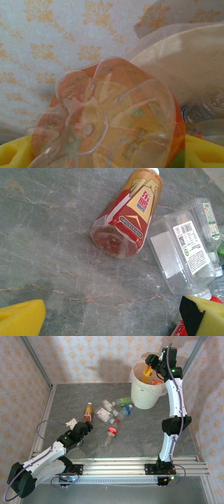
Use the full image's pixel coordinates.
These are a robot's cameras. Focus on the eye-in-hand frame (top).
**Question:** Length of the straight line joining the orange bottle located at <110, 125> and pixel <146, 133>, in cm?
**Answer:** About 1.6 centimetres.

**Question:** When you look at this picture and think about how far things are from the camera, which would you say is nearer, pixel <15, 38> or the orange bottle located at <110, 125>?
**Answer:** The orange bottle located at <110, 125>.

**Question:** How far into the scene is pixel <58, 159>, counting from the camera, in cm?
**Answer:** About 6.8 centimetres.

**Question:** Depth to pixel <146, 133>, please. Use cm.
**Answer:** About 7.1 centimetres.

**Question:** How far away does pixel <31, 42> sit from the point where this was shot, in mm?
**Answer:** About 312 millimetres.

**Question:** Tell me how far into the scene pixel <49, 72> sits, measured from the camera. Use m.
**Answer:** About 0.391 metres.

